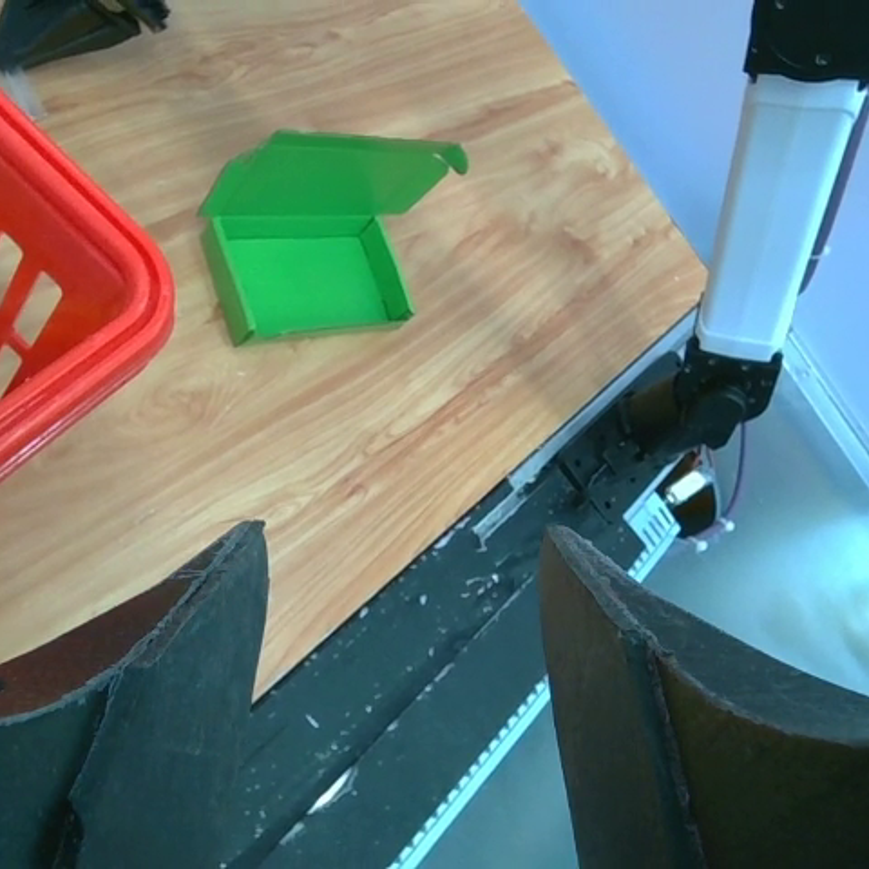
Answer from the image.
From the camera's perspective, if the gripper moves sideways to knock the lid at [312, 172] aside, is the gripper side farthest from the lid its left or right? right
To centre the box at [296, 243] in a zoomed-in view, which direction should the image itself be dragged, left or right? right
